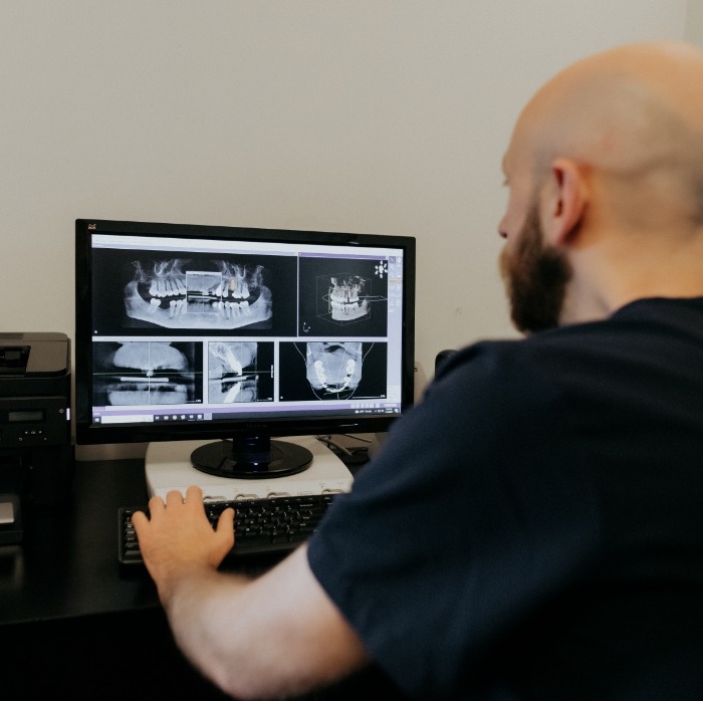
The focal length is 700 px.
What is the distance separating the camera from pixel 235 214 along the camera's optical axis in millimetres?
1484

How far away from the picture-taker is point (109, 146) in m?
1.39

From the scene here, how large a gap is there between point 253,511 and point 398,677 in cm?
53

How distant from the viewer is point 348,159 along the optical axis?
1550 mm

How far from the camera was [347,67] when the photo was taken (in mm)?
1520

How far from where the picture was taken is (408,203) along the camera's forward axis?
161cm

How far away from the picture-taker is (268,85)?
1.47 m

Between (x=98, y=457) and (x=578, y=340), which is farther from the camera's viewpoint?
(x=98, y=457)

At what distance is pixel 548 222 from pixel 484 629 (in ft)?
1.39

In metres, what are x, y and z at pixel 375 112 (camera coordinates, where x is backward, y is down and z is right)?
(-1.56, -0.53, 0.05)

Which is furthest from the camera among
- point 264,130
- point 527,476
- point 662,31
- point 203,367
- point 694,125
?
point 662,31

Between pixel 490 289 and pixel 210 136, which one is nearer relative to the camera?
pixel 210 136

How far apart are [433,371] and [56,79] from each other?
3.30 feet

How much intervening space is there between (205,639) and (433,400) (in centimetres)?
35

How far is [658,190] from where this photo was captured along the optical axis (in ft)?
2.22

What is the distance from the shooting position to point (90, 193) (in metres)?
1.39

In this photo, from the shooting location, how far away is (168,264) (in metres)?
1.23

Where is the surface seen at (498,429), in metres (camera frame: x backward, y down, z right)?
(-0.52, 0.06, 0.11)

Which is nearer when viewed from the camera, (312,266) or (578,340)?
(578,340)

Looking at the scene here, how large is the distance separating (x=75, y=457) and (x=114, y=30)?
2.80 ft

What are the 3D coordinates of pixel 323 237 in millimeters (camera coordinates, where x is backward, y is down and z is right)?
(-1304, -210, -51)

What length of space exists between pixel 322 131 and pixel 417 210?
28cm

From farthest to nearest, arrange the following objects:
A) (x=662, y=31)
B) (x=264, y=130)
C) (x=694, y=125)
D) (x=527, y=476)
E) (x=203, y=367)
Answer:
(x=662, y=31), (x=264, y=130), (x=203, y=367), (x=694, y=125), (x=527, y=476)
